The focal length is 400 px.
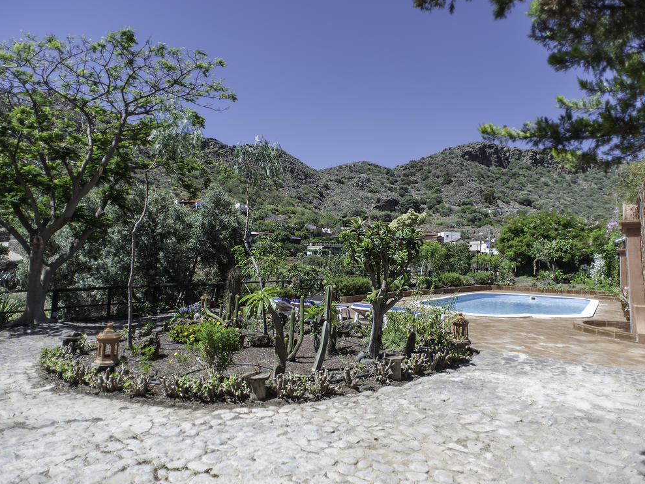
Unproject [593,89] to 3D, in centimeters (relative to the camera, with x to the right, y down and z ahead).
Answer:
(193, -109, 283)

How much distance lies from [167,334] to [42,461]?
500 centimetres

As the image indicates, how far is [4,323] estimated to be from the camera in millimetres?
9520

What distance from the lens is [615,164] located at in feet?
8.74

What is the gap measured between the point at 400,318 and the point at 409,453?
430 cm

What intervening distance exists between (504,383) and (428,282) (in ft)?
47.1

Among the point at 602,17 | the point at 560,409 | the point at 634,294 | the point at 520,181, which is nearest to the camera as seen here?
the point at 602,17

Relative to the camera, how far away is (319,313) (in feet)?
26.3

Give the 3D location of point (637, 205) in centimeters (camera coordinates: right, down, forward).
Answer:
(658, -76, 831)

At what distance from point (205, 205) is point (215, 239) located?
1.33 meters

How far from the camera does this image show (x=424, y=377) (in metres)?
5.76

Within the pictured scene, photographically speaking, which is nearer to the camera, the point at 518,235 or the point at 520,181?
the point at 518,235

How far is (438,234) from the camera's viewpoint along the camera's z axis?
53.1 m

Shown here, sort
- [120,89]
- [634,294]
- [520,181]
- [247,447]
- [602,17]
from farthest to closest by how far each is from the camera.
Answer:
1. [520,181]
2. [120,89]
3. [634,294]
4. [247,447]
5. [602,17]

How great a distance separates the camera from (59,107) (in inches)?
424

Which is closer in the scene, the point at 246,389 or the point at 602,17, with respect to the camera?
the point at 602,17

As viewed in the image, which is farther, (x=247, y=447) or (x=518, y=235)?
(x=518, y=235)

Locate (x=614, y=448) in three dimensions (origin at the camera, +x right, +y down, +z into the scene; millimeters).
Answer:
(2588, 1828, 3541)

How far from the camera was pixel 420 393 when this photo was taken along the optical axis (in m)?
5.01

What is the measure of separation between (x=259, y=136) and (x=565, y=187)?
75.5 metres

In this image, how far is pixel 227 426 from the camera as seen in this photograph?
3870 mm

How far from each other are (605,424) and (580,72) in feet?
11.4

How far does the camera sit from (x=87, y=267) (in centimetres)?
1322
